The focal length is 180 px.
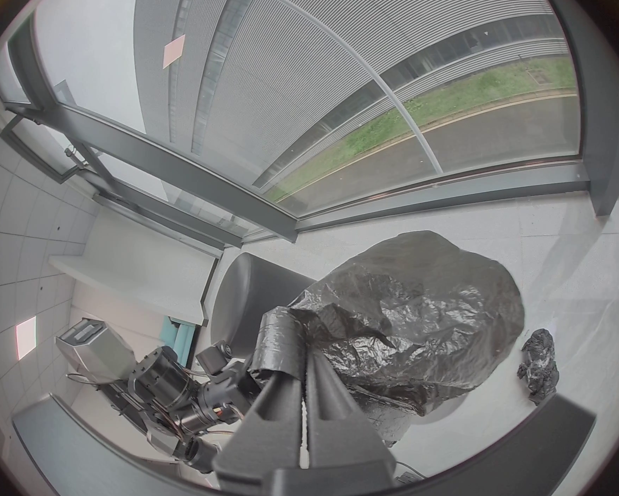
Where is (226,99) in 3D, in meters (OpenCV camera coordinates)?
(-0.264, -0.487, 0.458)

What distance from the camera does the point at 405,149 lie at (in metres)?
0.48

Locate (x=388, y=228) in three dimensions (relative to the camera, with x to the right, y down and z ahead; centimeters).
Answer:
(31.9, -8.0, 70.1)

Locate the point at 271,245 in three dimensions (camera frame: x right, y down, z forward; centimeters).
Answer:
(-33.8, -2.2, 159.4)

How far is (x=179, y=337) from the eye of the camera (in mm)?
2778

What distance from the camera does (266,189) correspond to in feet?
3.20

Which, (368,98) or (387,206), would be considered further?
(387,206)

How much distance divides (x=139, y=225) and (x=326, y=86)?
13.053 ft

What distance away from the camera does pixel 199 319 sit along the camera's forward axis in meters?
2.68

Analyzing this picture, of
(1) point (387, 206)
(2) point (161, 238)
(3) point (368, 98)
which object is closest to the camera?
(3) point (368, 98)

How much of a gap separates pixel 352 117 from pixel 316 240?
28.13 inches

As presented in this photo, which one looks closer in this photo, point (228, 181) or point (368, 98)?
point (368, 98)

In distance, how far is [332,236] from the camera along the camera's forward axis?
0.97m

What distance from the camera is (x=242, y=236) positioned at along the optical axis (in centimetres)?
242.1

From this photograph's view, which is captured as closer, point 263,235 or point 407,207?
point 407,207

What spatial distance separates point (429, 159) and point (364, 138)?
0.22 metres

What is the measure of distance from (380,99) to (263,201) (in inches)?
34.87

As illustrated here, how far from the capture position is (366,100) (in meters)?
0.38

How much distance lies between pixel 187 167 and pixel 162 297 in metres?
2.89

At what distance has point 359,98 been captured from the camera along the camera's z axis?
37.7 centimetres

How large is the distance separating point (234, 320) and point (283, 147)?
0.61 metres

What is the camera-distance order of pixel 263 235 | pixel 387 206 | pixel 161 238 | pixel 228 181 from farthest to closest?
pixel 161 238
pixel 263 235
pixel 228 181
pixel 387 206

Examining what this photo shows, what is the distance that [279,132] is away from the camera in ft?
1.85
